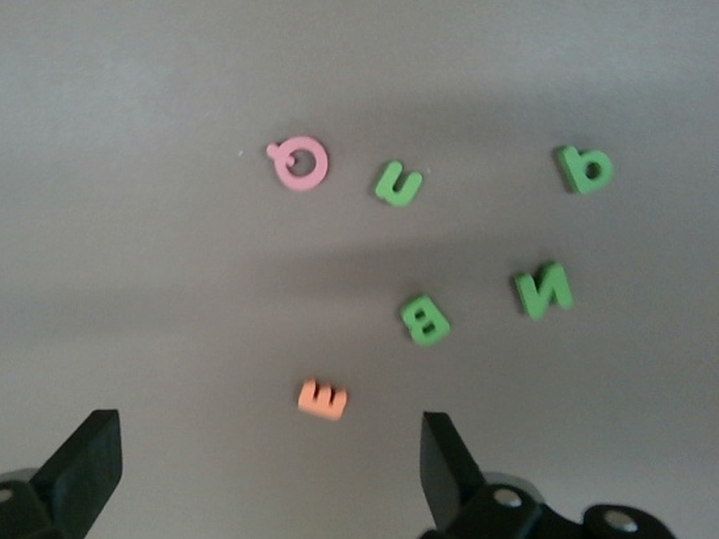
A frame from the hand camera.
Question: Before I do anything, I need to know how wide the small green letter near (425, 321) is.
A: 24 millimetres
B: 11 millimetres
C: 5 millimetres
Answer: A

